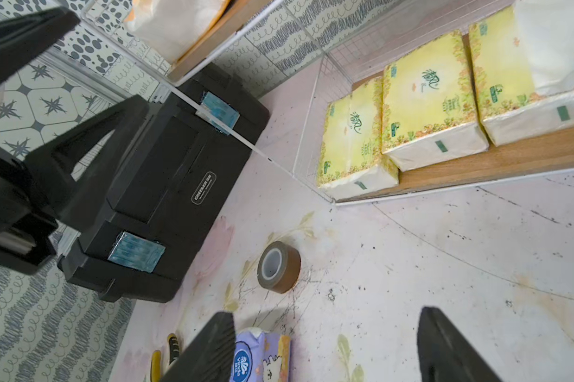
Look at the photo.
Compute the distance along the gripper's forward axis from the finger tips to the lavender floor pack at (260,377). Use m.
0.116 m
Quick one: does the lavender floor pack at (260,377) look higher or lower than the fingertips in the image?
lower
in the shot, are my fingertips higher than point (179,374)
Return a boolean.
true
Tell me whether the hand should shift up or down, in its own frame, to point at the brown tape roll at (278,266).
down
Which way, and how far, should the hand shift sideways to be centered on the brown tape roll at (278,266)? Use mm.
left: 59 mm
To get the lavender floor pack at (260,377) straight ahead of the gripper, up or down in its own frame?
down
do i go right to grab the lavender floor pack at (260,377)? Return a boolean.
false
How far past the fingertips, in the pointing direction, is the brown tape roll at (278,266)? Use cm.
23.1 cm
